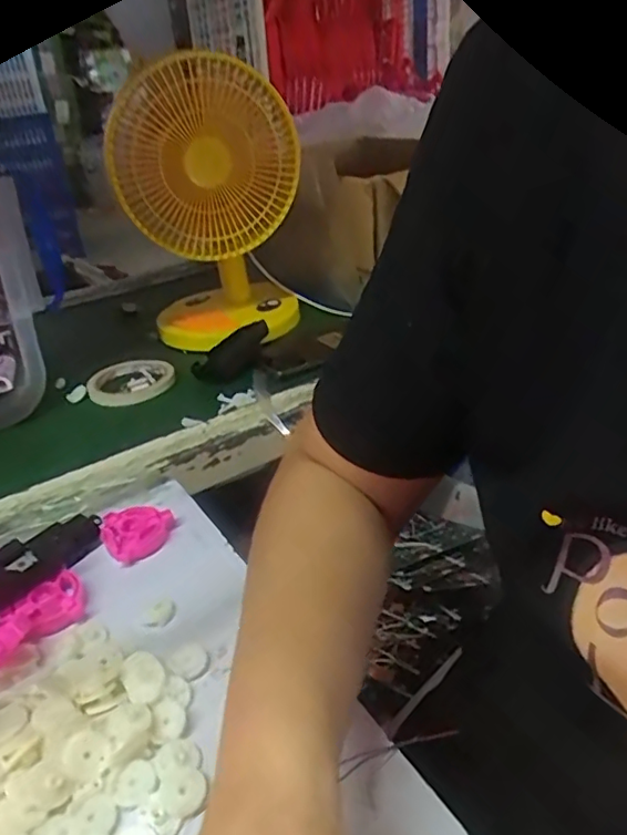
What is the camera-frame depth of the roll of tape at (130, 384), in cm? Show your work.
Opposite edges: (87, 394), (175, 372)
Real size across the line of sight ≈ 10.8 cm
Size in the image = √((175 − 87)² + (394 − 372)²) = 91 px
Focal length ≈ 630 px
Depth = focal length × real size / size in the image = 630 × 10.8 / 91 = 74.8 cm
